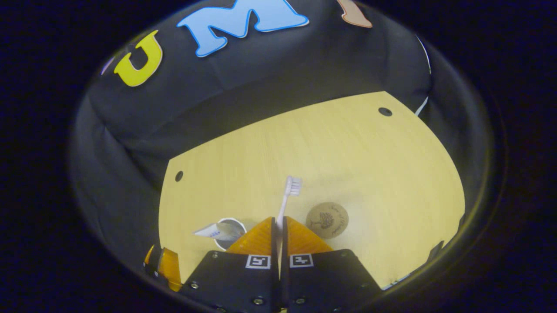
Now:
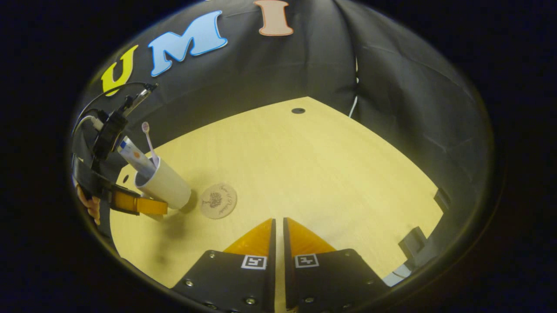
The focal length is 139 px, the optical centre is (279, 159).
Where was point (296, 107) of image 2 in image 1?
[381, 105]
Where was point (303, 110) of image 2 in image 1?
[390, 112]
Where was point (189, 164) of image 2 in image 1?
[278, 171]
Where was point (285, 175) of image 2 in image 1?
[389, 195]
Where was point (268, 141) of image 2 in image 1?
[369, 150]
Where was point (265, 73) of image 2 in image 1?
[350, 62]
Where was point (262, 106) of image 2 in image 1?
[343, 97]
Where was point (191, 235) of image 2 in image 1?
hidden
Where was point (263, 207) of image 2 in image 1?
[372, 226]
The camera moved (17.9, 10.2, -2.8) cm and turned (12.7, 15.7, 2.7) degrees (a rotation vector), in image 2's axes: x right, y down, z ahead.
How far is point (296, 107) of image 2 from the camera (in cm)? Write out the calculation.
In image 1: (381, 105)
Lens distortion: too large to triangulate
Estimated depth: about 55.4 cm
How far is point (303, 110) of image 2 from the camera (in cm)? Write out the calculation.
In image 1: (390, 112)
Lens distortion: too large to triangulate
Estimated depth: about 52.1 cm
